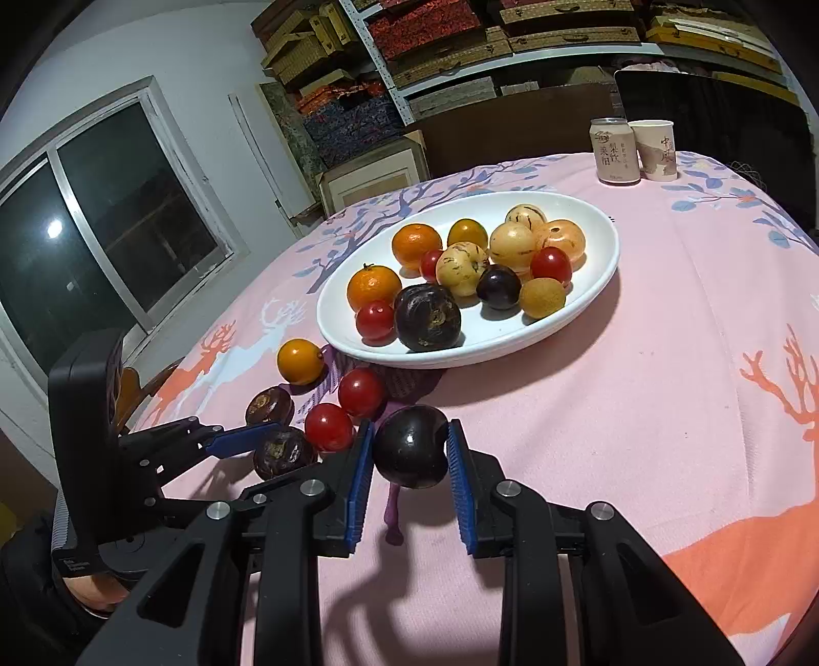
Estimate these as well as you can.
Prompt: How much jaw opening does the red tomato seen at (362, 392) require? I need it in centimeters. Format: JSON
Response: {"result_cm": 3.0}

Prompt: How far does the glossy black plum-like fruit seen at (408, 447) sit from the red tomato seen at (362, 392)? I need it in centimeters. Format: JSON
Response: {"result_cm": 8.7}

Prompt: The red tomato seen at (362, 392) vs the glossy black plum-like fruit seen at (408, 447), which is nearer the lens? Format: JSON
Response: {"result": "glossy black plum-like fruit"}

